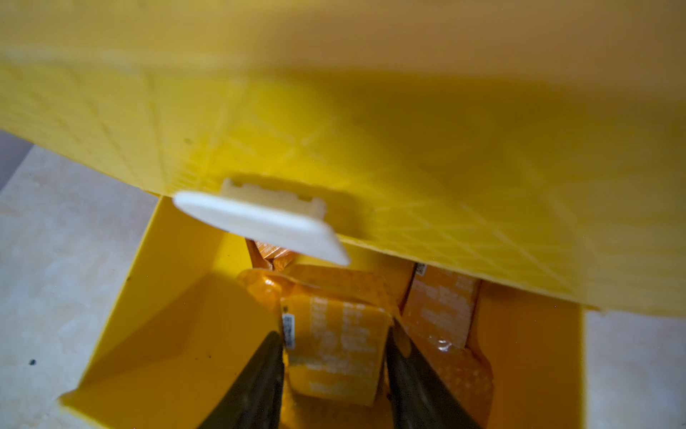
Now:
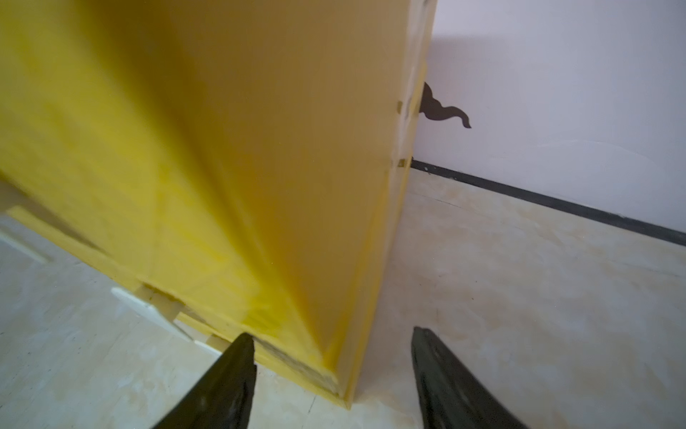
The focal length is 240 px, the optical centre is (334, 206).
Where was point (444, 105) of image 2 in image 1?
out of view
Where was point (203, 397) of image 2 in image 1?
on the gripper
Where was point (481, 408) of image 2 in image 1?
on the gripper
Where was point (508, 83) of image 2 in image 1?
out of view
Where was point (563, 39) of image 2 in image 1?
out of view
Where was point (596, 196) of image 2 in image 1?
out of view
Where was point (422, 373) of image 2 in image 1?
on the gripper
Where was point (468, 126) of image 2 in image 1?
out of view
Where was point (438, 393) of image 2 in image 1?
on the gripper
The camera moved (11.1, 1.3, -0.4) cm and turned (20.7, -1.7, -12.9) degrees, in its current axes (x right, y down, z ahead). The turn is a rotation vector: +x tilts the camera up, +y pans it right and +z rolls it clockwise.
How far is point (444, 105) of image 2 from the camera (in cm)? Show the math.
In image 1: out of view, so can't triangulate
Depth by eye ≈ 31.4 cm
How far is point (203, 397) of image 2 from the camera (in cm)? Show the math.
In image 1: it moves with the camera, so can't triangulate
Depth by eye ≈ 6.2 cm
